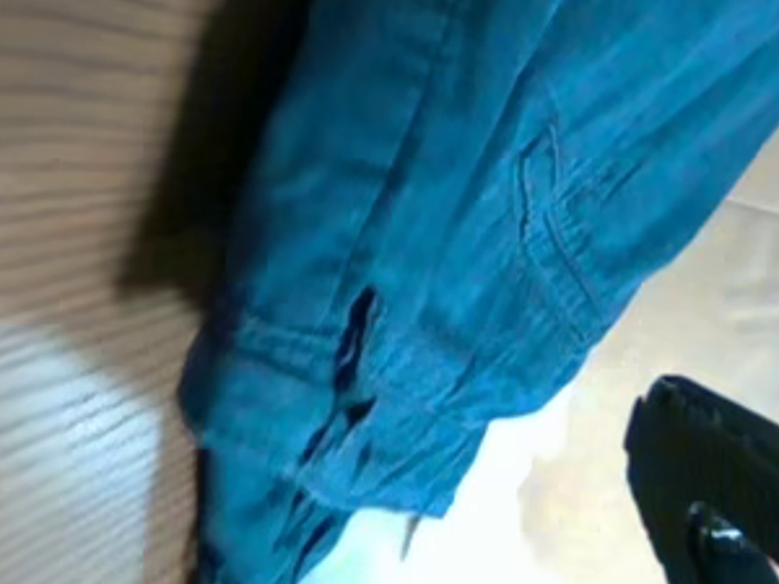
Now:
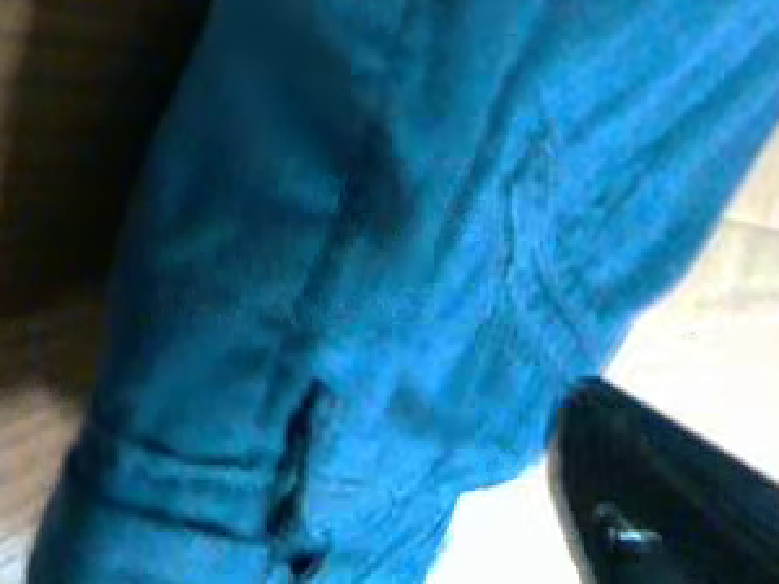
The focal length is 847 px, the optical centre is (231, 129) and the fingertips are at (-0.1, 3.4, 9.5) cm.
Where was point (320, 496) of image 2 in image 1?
[368, 374]
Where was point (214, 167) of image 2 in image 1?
[311, 135]
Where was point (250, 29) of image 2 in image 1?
[335, 42]
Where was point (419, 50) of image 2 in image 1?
[454, 58]
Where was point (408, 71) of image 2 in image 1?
[446, 73]
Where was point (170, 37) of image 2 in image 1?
[281, 45]
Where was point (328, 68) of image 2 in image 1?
[390, 70]
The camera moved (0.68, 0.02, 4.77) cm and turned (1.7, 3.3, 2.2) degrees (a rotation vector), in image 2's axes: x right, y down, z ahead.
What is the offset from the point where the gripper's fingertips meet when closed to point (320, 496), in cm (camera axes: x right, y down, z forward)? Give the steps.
In image 1: (368, 374)
Lens distortion: small
Without the rotation = (368, 374) rotated by (-1.7, -3.3, -2.2) degrees = (329, 395)
Disparity in y = 395 - 496 = -101 px
Pixels from centre = 395 - 129 = 266 px
Depth = (focal length * move down - pixels from centre * move ahead) / disparity = (847 * 0.02 - 266 * 4.77) / (-101) = (16.94 - 1268.82) / (-101) = -1251.88 / (-101) = 12.4 cm
Right of the camera = (x - centre x) * depth / focal length = (320 - 231) * 12.4 / 847 = 1.3 cm
Down from the camera = (y - centre y) * depth / focal length = (496 - 129) * 12.4 / 847 = 5.4 cm
From the fingertips = (right, down, depth) - fingertips = (1.3, 5.4, 12.4) - (-0.1, 3.4, 9.5) = (1.4, 2.0, 2.9) cm
Between the fingers? no
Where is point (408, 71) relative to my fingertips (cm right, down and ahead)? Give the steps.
In image 1: (446, 73)
Lens distortion: small, but the shift is too small to rely on once the turn is undone
Depth by eye: about 11.8 cm
Right of the camera = (x - centre x) * depth / focal length = (408 - 231) * 11.8 / 847 = 2.5 cm
Down from the camera = (y - centre y) * depth / focal length = (71 - 129) * 11.8 / 847 = -0.8 cm
From the fingertips = (right, down, depth) - fingertips = (2.5, -0.8, 11.8) - (-0.1, 3.4, 9.5) = (2.6, -4.2, 2.3) cm
Between the fingers? no
